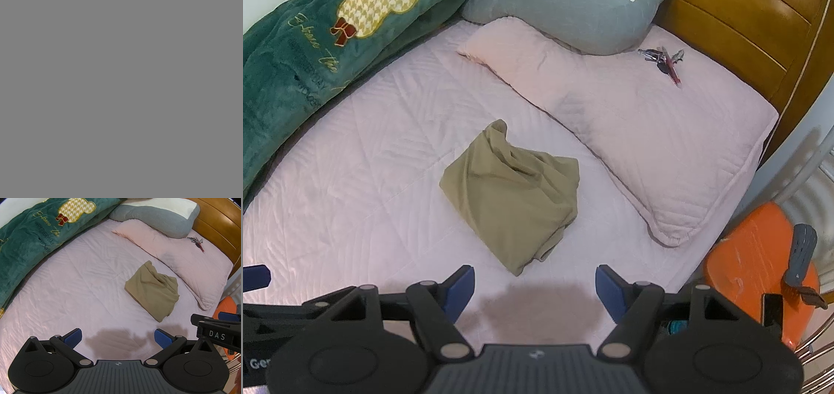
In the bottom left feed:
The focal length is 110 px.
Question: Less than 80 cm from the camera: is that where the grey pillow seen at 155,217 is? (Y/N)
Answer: Y

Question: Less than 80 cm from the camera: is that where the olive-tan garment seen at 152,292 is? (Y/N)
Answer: Y

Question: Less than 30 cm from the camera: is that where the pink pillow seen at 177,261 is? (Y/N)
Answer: N

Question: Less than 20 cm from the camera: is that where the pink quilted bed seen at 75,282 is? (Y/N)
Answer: N

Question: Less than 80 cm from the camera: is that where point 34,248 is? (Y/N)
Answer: Y

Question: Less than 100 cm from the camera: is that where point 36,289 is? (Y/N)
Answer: Y

